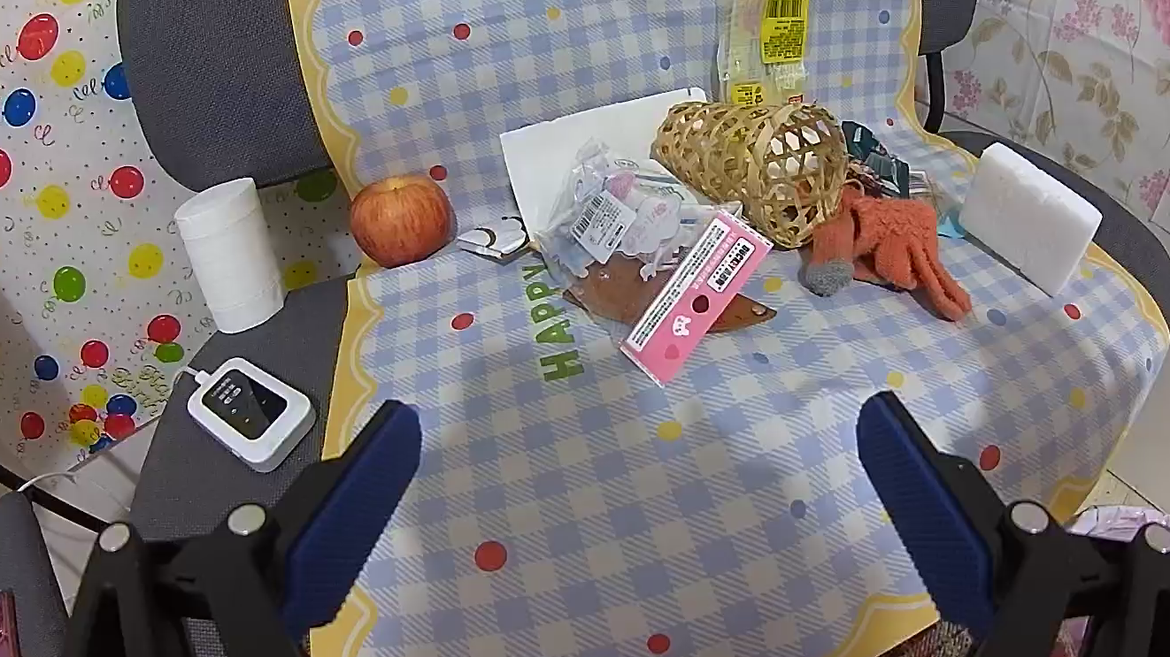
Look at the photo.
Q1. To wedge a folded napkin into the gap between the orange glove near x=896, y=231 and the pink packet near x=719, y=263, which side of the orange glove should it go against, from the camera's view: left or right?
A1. left

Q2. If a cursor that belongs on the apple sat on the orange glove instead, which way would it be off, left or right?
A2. right

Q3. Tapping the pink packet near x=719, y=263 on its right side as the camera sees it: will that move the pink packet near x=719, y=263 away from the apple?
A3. no

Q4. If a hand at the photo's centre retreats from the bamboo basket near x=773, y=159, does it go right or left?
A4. left

